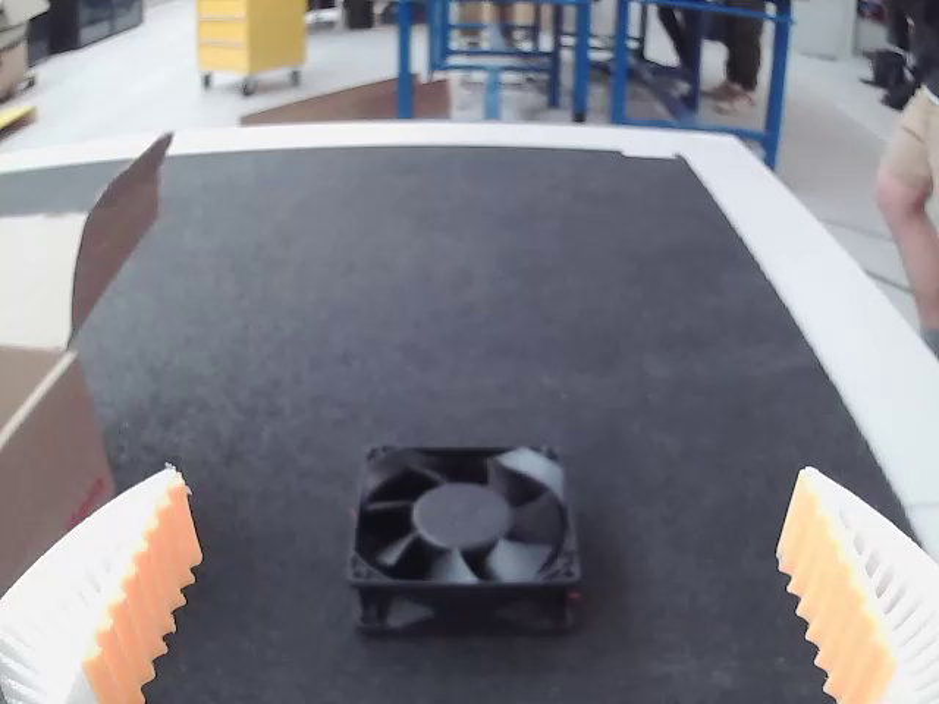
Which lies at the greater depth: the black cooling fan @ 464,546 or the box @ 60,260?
The box

